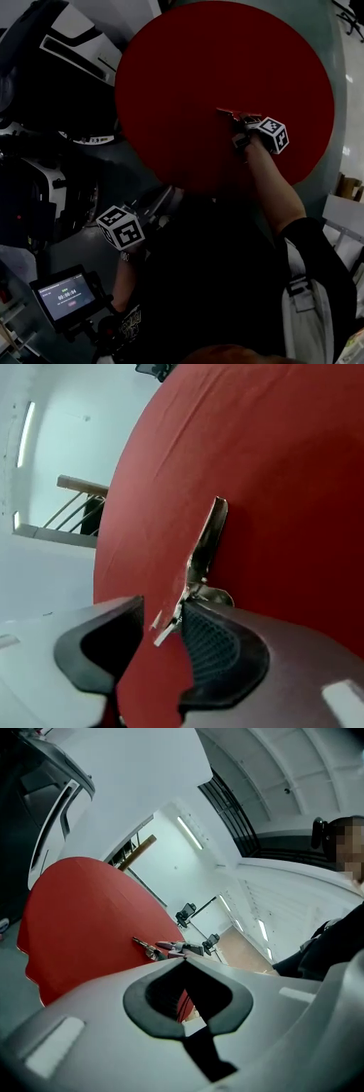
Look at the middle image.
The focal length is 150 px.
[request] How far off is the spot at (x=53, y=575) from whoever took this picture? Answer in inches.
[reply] Estimated at 28.8in.
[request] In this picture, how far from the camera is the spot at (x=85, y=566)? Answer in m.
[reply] The depth is 0.830m.
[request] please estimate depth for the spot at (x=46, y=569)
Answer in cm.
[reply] Estimated at 70.0cm.
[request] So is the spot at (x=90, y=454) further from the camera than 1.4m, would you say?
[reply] yes
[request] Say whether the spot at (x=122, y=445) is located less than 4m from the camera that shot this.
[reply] yes
